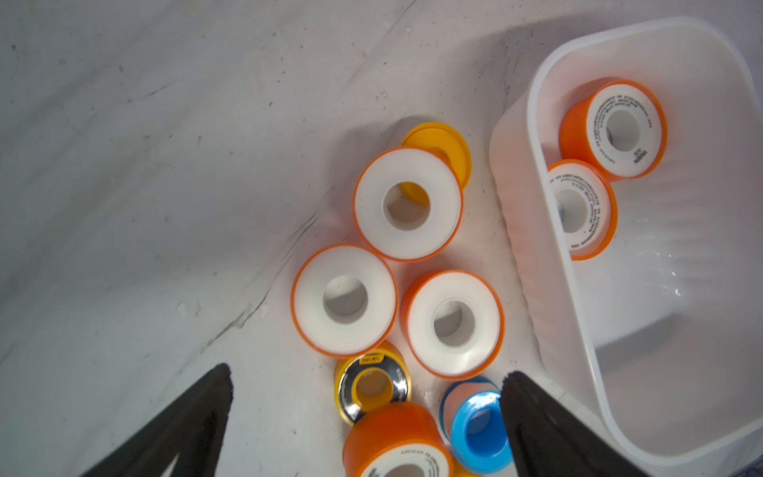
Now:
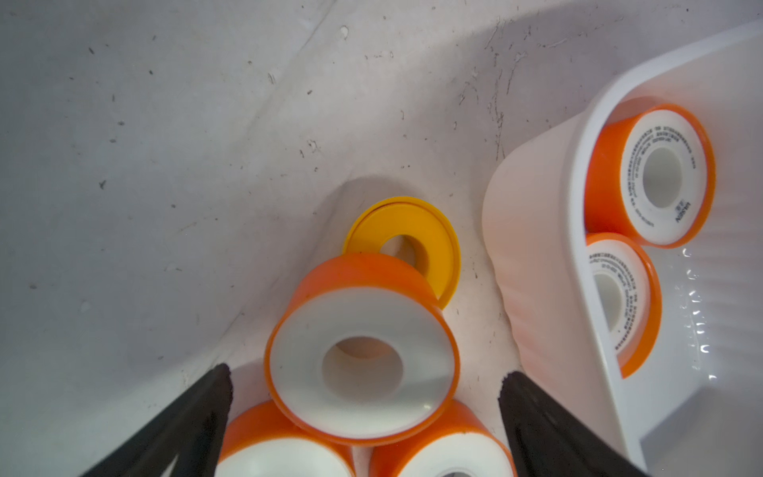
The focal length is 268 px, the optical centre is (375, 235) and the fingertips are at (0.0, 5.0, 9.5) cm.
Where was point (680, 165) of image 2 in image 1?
[638, 123]
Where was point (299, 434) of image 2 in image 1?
[366, 247]
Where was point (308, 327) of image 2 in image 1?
[379, 174]
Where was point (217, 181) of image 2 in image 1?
[328, 109]
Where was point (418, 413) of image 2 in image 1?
[436, 242]
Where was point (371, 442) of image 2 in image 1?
[407, 261]
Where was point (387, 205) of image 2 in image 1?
[426, 128]
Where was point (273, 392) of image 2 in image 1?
[354, 216]
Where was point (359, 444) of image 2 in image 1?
[399, 261]
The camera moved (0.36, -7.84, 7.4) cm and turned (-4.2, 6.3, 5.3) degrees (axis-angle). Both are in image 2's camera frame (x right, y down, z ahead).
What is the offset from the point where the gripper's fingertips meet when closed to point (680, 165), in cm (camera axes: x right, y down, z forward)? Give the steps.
Same point in image 1: (638, 123)
Lens distortion: small
Corrected for the turn = (638, 123) rotated by (4.2, -6.3, -5.3) degrees = (582, 89)
Parallax in x = 582 - 680 = -98 px
Pixels from centre = 582 - 375 = 207 px
Depth = (focal length × move right - pixels from centre × move ahead) / parallax = (268 × 0.36 - 207 × 7.4) / (-98) = (96.48 - 1531.8) / (-98) = -1435.32 / (-98) = 14.6 cm
Right of the camera ≈ 16.7 cm
Down from the camera ≈ -3.6 cm
From the fingertips = (right, down, depth) - fingertips = (16.7, -3.6, 14.6) - (0.0, 5.0, 9.5) = (16.7, -8.6, 5.1) cm
Is that point where the fingertips would close? no
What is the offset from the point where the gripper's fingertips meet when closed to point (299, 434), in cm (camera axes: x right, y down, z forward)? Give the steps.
Same point in image 1: (366, 247)
Lens distortion: small
Corrected for the turn = (366, 247) rotated by (4.2, -6.3, -5.3) degrees = (337, 230)
Parallax in y = 230 - 434 = -204 px
Pixels from centre = 230 - 235 = -5 px
Depth = (focal length × move down - pixels from centre × move ahead) / parallax = (268 × (-7.84) - (-5) × 7.4) / (-204) = (-2101.12 - (-37)) / (-204) = -2064.12 / (-204) = 10.1 cm
Right of the camera ≈ -2.9 cm
Down from the camera ≈ 7.0 cm
From the fingertips = (right, down, depth) - fingertips = (-2.9, 7.0, 10.1) - (0.0, 5.0, 9.5) = (-2.9, 2.0, 0.6) cm
Is that point where the fingertips would close? no
